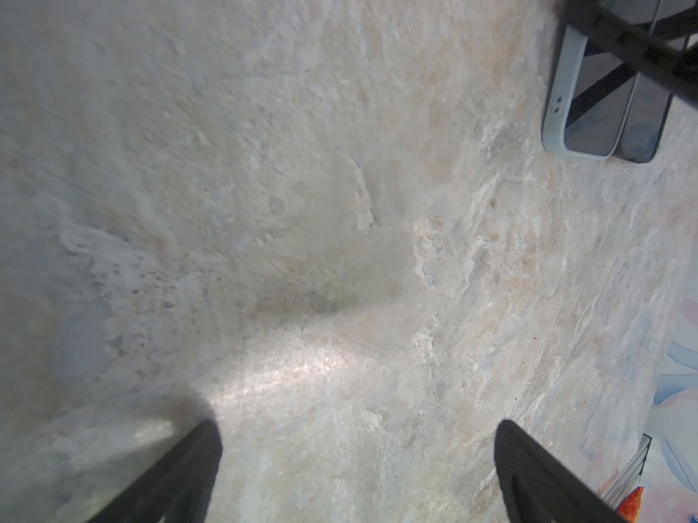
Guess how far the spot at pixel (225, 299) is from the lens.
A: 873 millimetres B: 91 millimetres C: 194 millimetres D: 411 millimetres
B: 91 millimetres

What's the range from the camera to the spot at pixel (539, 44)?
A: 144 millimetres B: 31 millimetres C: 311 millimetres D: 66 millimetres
A: 144 millimetres

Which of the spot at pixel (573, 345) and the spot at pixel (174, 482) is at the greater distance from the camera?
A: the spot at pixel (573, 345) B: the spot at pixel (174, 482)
A: the spot at pixel (573, 345)

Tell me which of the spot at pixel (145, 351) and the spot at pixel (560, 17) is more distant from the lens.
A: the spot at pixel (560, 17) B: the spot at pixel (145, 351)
A: the spot at pixel (560, 17)

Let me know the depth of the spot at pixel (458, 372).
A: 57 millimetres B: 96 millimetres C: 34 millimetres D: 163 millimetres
D: 163 millimetres

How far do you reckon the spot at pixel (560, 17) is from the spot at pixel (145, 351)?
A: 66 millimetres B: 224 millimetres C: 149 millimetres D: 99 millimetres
B: 224 millimetres

